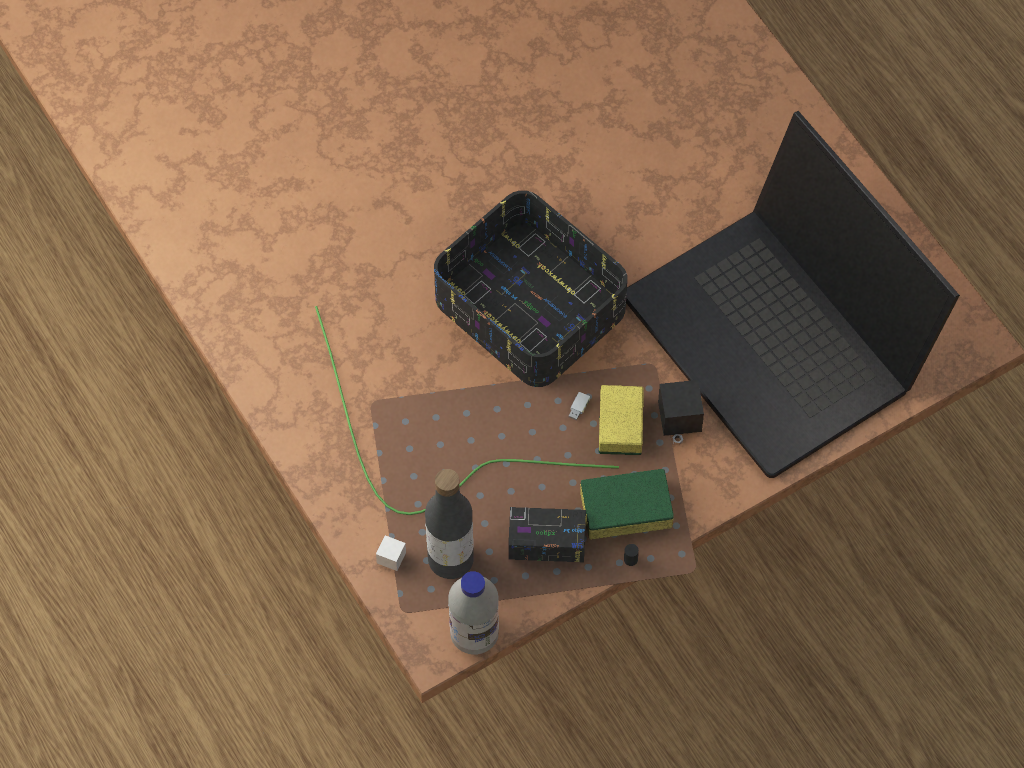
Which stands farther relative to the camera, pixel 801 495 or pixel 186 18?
pixel 801 495

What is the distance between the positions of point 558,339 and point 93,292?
112.1cm

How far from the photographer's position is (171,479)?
465.9 centimetres

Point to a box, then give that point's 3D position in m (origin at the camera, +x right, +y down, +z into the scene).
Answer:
[546,534], at (0.045, 0.195, 3.809)

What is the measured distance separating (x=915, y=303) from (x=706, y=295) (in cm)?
31.0

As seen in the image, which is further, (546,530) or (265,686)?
(265,686)

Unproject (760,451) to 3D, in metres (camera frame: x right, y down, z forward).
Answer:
(0.330, 0.090, 3.902)

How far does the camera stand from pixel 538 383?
395.2 centimetres

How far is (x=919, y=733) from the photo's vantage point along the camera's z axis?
445.4cm

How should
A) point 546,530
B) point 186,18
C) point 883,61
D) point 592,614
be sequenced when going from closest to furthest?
point 546,530
point 186,18
point 592,614
point 883,61

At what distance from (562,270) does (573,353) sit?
0.15 meters

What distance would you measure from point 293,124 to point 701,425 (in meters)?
0.75

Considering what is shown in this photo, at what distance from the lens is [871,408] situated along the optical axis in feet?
12.90

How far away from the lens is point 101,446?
15.379 ft

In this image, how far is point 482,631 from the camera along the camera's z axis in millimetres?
3718

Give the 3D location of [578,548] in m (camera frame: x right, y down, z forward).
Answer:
(0.086, 0.213, 3.800)

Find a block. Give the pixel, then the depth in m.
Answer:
(391,553), 3.813 m

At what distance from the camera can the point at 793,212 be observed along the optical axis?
400.1cm

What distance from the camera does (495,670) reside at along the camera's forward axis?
4.50 m
